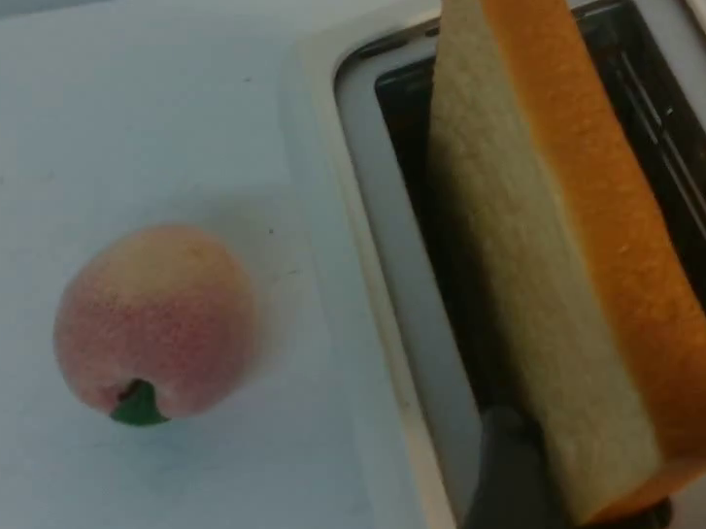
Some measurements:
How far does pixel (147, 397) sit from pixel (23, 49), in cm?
I'd say 23.0 cm.
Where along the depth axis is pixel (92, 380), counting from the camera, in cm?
About 32.9 cm from the camera.
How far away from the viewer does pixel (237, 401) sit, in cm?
Roughly 36.3 cm.
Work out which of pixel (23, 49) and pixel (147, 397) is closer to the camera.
Pretty sure it's pixel (147, 397).
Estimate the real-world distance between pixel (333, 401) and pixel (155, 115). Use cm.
That's roughly 17.5 cm.
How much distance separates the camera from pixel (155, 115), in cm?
About 43.8 cm from the camera.
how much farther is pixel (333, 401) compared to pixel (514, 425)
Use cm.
Looks like 25.4 cm.
